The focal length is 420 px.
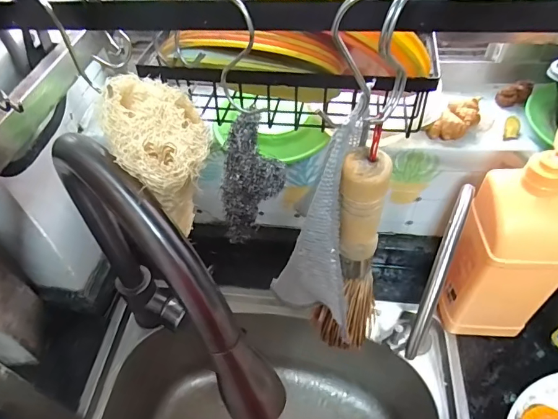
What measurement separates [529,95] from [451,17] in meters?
0.38

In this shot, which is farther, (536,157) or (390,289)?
(390,289)

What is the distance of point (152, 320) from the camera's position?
22.50 inches

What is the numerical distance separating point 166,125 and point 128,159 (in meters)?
0.03

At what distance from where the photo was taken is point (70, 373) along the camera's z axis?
54.7cm

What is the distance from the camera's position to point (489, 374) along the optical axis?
0.52 metres

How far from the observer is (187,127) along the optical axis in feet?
0.88

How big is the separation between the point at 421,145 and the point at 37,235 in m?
0.44

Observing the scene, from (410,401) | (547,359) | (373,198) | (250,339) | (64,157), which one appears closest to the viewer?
(373,198)

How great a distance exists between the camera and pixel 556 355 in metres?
0.53

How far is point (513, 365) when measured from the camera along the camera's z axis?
527 mm

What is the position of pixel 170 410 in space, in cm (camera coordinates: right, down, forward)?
(-17.7, 32.6, 66.6)

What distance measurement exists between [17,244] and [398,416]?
578 millimetres

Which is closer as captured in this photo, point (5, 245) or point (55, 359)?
point (5, 245)

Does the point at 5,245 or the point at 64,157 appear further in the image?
the point at 5,245

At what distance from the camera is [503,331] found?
54.1cm

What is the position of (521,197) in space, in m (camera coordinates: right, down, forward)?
(0.232, -0.012, 0.422)

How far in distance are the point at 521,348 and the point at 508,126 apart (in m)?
0.27

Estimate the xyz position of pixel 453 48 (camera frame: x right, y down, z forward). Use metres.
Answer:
(0.223, -0.207, 0.557)

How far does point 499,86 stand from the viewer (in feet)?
1.72

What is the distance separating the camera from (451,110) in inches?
18.82

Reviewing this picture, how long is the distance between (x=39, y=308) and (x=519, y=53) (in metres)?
0.68

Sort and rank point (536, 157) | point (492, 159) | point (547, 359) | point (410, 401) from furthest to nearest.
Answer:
point (410, 401)
point (547, 359)
point (492, 159)
point (536, 157)
